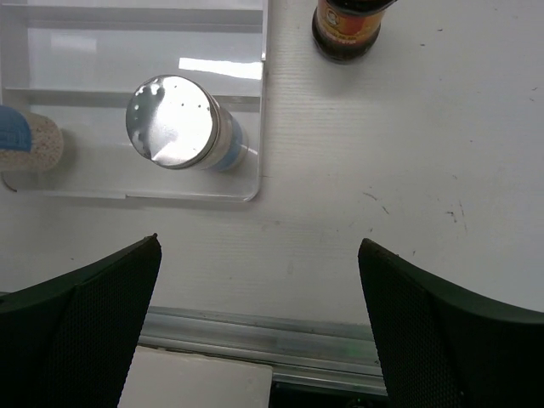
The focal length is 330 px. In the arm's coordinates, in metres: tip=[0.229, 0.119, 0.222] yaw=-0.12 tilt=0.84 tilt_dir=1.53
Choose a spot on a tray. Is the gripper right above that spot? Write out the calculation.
Tray: pixel (76, 59)
Going straight down, the gripper lands at: (285, 213)
Error right in the picture ≈ -0.227 m
Error up in the picture ≈ 0.167 m
Picture right, in the arm's axes = (cos(yaw), sin(yaw)) = (cos(-0.12), sin(-0.12)) = (0.993, -0.120)
Picture up, in the arm's axes = (-sin(yaw), cos(yaw)) = (0.120, 0.993)
Move = error right · picture right + error up · picture up = -0.227 · (0.993, -0.120) + 0.167 · (0.120, 0.993) = (-0.205, 0.193) m
Target = tip + move = (0.229, 0.119) + (-0.205, 0.193) = (0.024, 0.312) m
Length of the move = √((-0.205)² + 0.193²) = 0.282 m
Lined up (within 0.02 m)? 0.282 ≥ 0.02, so no
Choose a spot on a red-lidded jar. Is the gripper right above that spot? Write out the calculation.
Red-lidded jar: pixel (346, 25)
Going straight down, the gripper lands at: (285, 213)
Error right in the picture ≈ 0.054 m
Error up in the picture ≈ 0.158 m
Picture right, in the arm's axes = (cos(yaw), sin(yaw)) = (cos(-0.12), sin(-0.12)) = (0.993, -0.120)
Picture up, in the arm's axes = (-sin(yaw), cos(yaw)) = (0.120, 0.993)
Move = error right · picture right + error up · picture up = 0.054 · (0.993, -0.120) + 0.158 · (0.120, 0.993) = (0.073, 0.150) m
Target = tip + move = (0.229, 0.119) + (0.073, 0.150) = (0.302, 0.269) m
Length of the move = √(0.073² + 0.150²) = 0.167 m
Lined up (within 0.02 m)? 0.167 ≥ 0.02, so no
